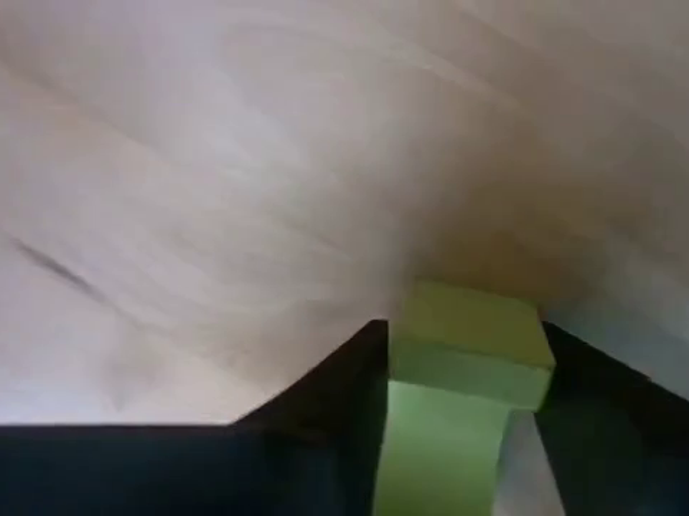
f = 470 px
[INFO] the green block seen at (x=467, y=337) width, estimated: 0.032 metres
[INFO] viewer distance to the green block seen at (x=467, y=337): 0.094 metres
